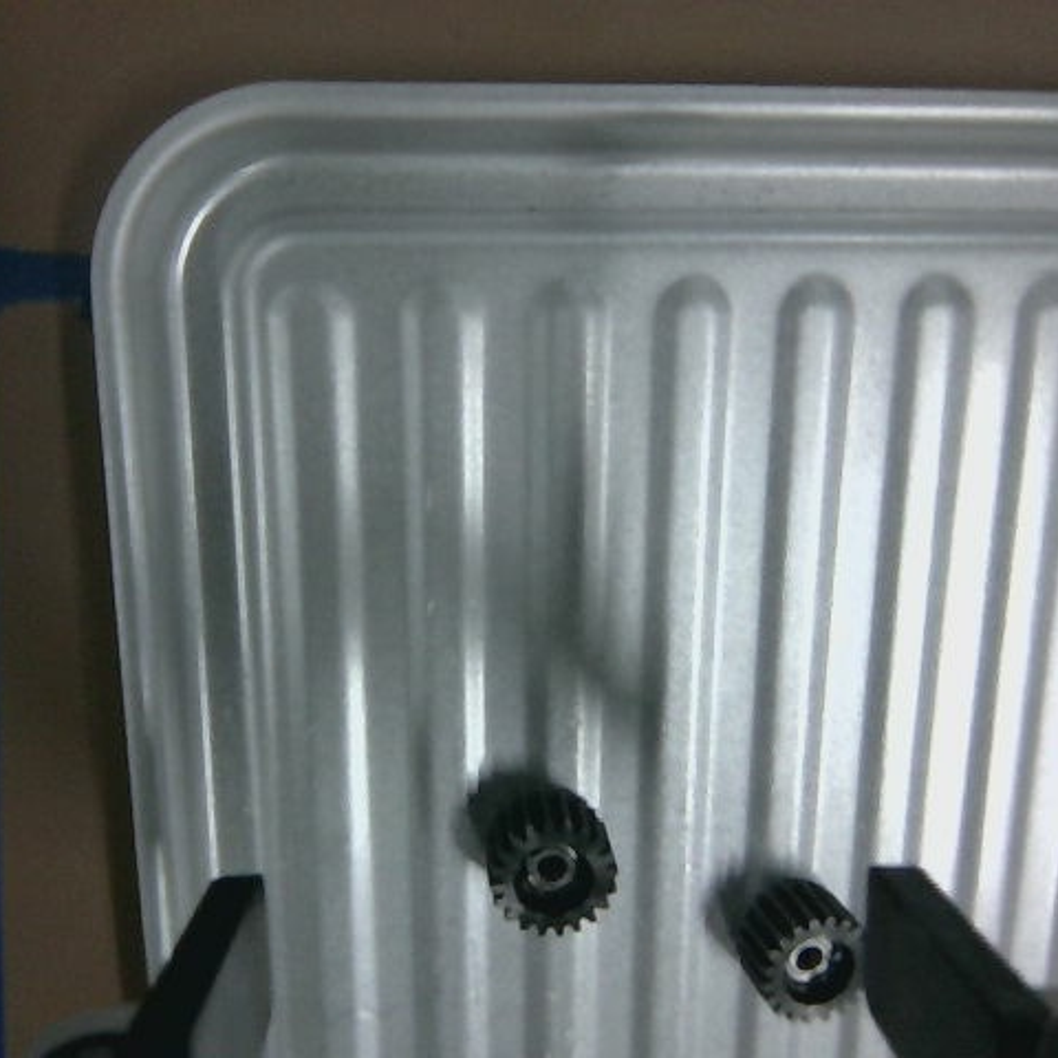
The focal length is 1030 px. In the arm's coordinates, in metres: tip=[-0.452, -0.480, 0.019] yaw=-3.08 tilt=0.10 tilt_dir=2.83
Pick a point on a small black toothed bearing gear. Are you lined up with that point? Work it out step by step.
Small black toothed bearing gear: at (552, 865)
Going straight down, the gripper lands at: (545, 854)
Offset right in the picture ≈ 0.002 m
Offset up in the picture ≈ -0.005 m
Picture right, in the arm's axes = (cos(yaw), sin(yaw)) = (cos(-3.08), sin(-3.08)) = (-0.998, -0.062)
Picture up, in the arm's axes = (-sin(yaw), cos(yaw)) = (0.062, -0.998)
Move = offset right × picture right + offset up × picture up = 0.002 × (-0.998, -0.062) + (-0.005) × (0.062, -0.998) = (-0.002, 0.005) m
Goal = tip + move = (-0.452, -0.480) + (-0.002, 0.005) = (-0.454, -0.475) m
Length of the move = √((-0.002)² + 0.005²) = 0.005 m
Lined up (within 0.02 m)? 0.005 < 0.02, so yes
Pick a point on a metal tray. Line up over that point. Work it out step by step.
Metal tray: at (693, 452)
Going straight down, the gripper lands at: (545, 854)
Offset right in the picture ≈ 0.027 m
Offset up in the picture ≈ 0.067 m
Picture right, in the arm's axes = (cos(yaw), sin(yaw)) = (cos(-3.08), sin(-3.08)) = (-0.998, -0.062)
Picture up, in the arm's axes = (-sin(yaw), cos(yaw)) = (0.062, -0.998)
Move = offset right × picture right + offset up × picture up = 0.027 × (-0.998, -0.062) + 0.067 × (0.062, -0.998) = (-0.023, -0.069) m
Goal = tip + move = (-0.452, -0.480) + (-0.023, -0.069) = (-0.475, -0.549) m
Length of the move = √((-0.023)² + (-0.069)²) = 0.073 m
Already lined up (within 0.02 m)? 0.073 ≥ 0.02, so no
